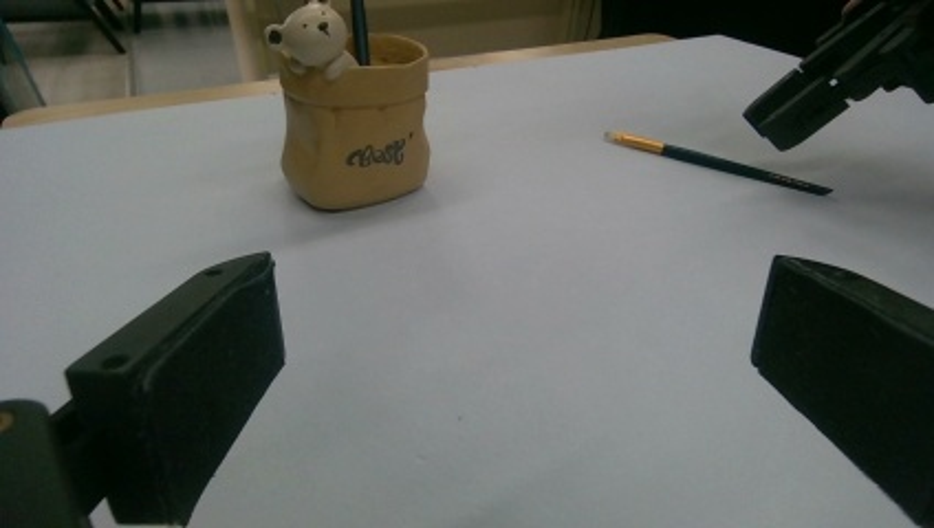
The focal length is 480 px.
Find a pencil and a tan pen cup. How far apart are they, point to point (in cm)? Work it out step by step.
Pencil: pixel (620, 137), depth ≈ 35.6 cm
Tan pen cup: pixel (355, 150), depth ≈ 24.4 cm
Difference in the image plane ≈ 17.5 cm
Depth difference = 35.6 - 24.4 = 11.2 cm
Distance = √(difference in the image plane² + depth difference²) = √(17.5² + 11.2²) = 20.8 cm
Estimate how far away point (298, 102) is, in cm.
23.3
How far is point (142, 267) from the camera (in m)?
0.225
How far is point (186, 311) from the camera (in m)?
0.069
